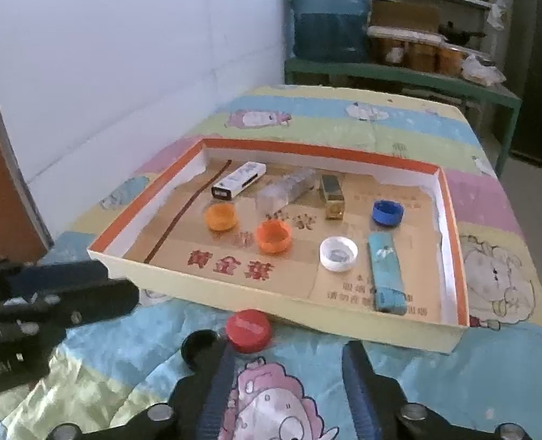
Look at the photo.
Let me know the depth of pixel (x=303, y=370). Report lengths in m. It's 0.19 meters away.
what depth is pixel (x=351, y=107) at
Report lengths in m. About 0.62 meters from the camera.
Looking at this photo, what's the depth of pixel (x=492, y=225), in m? Roughly 0.30 meters from the viewpoint.
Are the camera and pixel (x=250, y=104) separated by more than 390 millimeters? Yep.
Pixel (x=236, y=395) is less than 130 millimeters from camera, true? Nope.
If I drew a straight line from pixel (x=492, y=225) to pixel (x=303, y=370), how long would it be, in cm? It comes to 27 centimeters.
